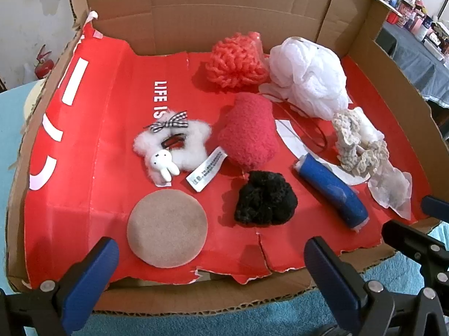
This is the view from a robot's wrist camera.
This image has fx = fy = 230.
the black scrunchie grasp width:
40 mm
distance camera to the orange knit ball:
183 mm
